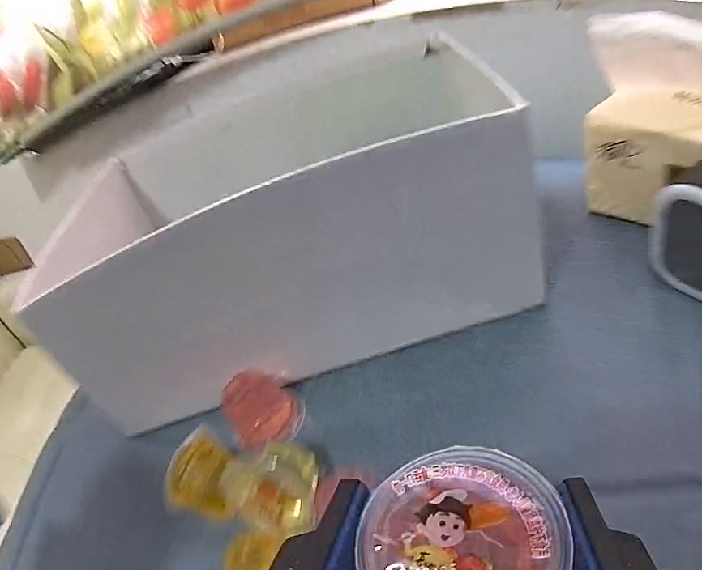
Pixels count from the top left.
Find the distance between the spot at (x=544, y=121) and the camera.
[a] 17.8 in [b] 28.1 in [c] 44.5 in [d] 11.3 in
[a]
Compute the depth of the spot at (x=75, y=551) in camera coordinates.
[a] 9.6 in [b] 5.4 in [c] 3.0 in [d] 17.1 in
[a]
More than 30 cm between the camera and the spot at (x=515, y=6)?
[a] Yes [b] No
[a]
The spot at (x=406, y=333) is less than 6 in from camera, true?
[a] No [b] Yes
[a]
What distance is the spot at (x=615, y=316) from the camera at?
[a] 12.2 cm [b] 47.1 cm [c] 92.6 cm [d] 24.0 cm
[d]
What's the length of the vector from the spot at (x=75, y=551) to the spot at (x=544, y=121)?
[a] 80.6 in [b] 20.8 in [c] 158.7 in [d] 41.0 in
[b]
